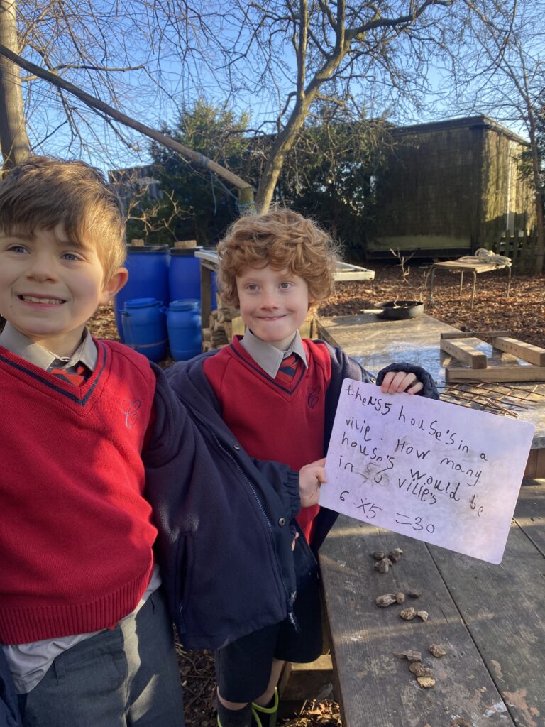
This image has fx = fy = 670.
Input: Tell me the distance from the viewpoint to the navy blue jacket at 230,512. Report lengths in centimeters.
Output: 95.7 cm from the camera.
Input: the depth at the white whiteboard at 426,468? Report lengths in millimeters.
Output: I'd say 1023 mm.
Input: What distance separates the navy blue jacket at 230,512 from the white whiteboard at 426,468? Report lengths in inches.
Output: About 12.1 in apart.
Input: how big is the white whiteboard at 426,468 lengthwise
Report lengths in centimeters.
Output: I'd guess 29.8 cm.
